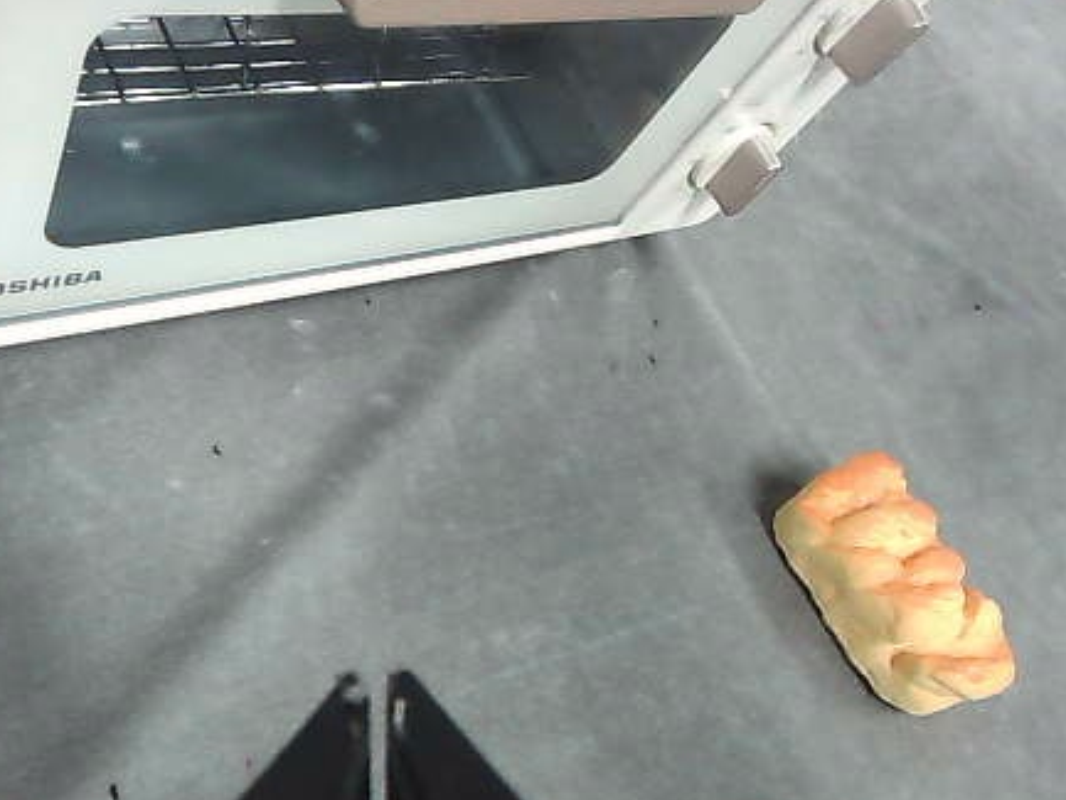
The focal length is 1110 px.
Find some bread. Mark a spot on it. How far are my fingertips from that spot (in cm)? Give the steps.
Where the fingertips would meet: pixel (380, 665), depth ≈ 13.3 cm
Bread: pixel (921, 636), depth ≈ 42.7 cm
Forward = object depth - fingertip depth = 42.7 - 13.3 = 29.4 cm
Right of the fingertips ≈ 20.6 cm
Down from the fingertips ≈ 4.8 cm
Straight-line distance = √(forward² + right² + down²) = √(29.4² + 20.6² + 4.8²) = 36.2 cm
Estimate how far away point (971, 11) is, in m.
0.825
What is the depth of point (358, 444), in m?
0.416
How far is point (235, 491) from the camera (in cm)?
38.6
